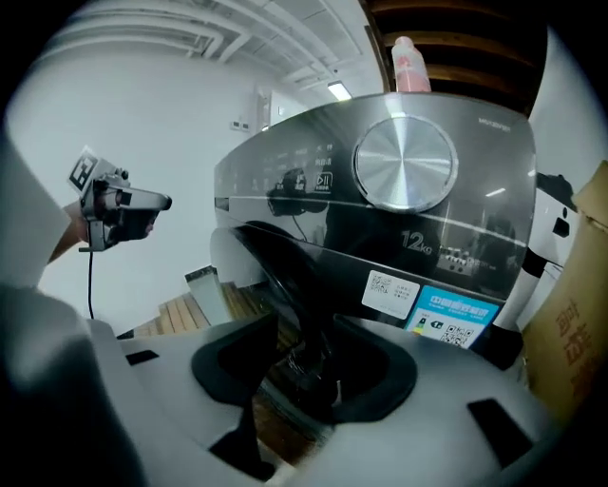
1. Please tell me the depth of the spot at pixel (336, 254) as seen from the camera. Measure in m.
about 0.124 meters
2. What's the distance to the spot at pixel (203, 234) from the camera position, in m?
about 1.226 meters
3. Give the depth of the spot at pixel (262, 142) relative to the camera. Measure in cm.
about 15.8 centimeters
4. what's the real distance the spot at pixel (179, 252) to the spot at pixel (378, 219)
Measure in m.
about 1.540 meters
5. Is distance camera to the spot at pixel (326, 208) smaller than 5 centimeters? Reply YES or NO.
NO
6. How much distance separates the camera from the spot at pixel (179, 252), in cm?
about 106.6 centimeters
